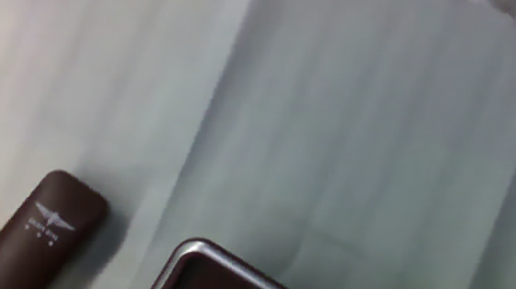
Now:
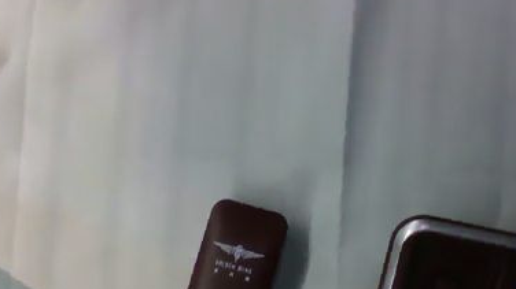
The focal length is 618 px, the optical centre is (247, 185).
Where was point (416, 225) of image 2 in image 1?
[200, 246]
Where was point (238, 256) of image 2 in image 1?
[50, 222]
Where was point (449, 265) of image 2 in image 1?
[211, 286]
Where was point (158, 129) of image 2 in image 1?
[30, 91]
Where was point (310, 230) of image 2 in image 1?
[131, 221]
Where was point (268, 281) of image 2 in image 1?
[69, 252]
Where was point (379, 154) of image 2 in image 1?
[211, 177]
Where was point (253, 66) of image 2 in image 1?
[131, 65]
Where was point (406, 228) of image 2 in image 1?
[189, 245]
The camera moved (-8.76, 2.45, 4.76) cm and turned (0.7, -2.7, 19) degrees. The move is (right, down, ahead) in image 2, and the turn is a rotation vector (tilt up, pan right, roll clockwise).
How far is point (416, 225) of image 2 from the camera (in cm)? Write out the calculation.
In image 1: (200, 246)
Lens distortion: small
With the camera's turn undone = (200, 246) rotated by (-0.7, 2.7, -19) degrees = (252, 261)
Disparity in x = 252 - 416 = -164 px
Pixels from centre = 252 - 247 = 5 px
Depth = (focal length × move right - pixels from centre × move ahead) / disparity = (618 × (-8.76) - 5 × 4.76) / (-164) = (-5413.68 - 23.8) / (-164) = -5437.48 / (-164) = 33.2 cm
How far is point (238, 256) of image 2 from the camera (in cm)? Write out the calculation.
In image 1: (50, 222)
Lens distortion: small
With the camera's turn undone = (50, 222) rotated by (-0.7, 2.7, -19) degrees = (104, 286)
Disparity in x = 104 - 238 = -134 px
Pixels from centre = 104 - 247 = -143 px
Depth = (focal length × move right - pixels from centre × move ahead) / disparity = (618 × (-8.76) - (-143) × 4.76) / (-134) = (-5413.68 - (-680.68)) / (-134) = -4733 / (-134) = 35.3 cm
